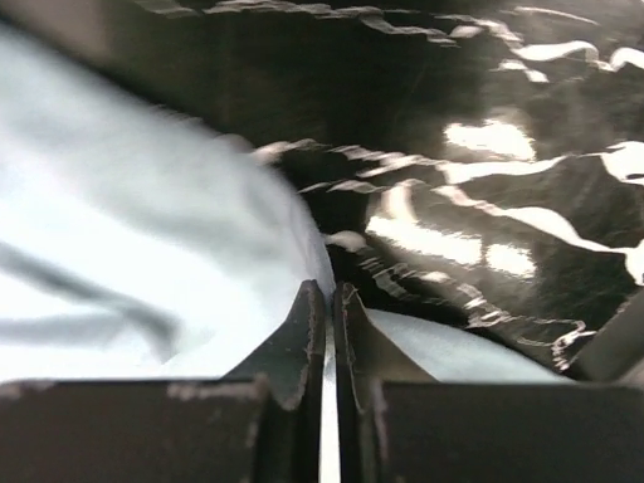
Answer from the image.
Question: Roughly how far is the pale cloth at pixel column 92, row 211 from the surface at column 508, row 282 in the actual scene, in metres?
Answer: They're about 0.138 m apart.

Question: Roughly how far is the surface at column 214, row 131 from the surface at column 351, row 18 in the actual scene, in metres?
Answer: They're about 0.050 m apart.

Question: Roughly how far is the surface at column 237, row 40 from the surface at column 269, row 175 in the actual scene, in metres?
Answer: They're about 0.039 m apart.

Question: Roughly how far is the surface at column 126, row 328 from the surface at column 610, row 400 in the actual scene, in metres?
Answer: They're about 0.203 m apart.

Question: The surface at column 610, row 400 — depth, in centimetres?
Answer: It's roughly 3.2 cm from the lens.

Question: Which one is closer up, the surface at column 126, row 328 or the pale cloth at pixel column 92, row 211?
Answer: That would be the pale cloth at pixel column 92, row 211.

